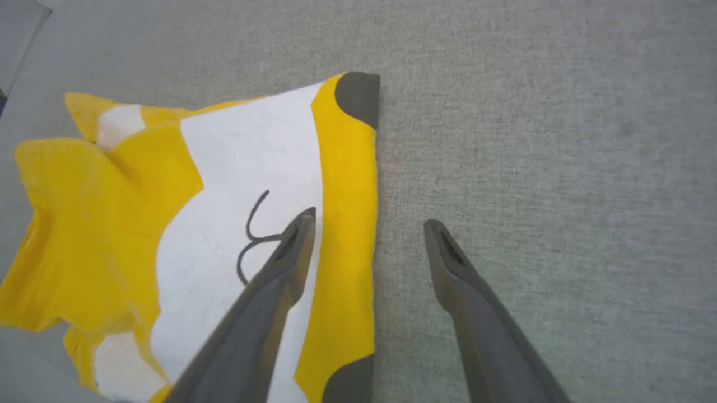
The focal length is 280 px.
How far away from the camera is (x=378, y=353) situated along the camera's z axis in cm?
11.5

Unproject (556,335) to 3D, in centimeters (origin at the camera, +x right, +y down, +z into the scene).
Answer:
(6.8, 4.7, 9.5)

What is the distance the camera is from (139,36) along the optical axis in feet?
0.71

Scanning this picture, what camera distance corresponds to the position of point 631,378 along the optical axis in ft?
0.28

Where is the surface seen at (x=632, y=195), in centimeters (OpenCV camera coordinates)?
(9.4, -0.2, 9.4)

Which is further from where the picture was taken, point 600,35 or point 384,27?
point 384,27

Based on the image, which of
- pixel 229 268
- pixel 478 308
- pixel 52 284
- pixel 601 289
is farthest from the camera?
pixel 52 284

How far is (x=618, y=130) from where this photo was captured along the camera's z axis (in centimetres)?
9.8

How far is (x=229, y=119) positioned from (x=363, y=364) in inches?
4.87

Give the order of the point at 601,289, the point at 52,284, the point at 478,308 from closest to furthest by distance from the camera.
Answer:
the point at 478,308 < the point at 601,289 < the point at 52,284

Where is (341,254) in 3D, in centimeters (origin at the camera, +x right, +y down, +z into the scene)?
(-0.7, 2.1, 11.0)

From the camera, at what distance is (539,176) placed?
0.10 m

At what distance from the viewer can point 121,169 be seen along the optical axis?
15.1cm

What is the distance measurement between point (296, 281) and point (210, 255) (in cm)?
6.6

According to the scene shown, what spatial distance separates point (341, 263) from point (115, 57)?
27.0 centimetres

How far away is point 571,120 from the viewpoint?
103 mm

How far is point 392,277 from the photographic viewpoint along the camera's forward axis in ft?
0.38

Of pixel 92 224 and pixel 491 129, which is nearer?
pixel 491 129

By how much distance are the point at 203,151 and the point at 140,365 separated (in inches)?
4.88

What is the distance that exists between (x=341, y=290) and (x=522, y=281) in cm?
6.6

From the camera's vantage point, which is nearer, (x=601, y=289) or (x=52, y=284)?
(x=601, y=289)

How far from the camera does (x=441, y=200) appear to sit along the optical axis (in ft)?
0.37

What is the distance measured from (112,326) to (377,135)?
181 mm
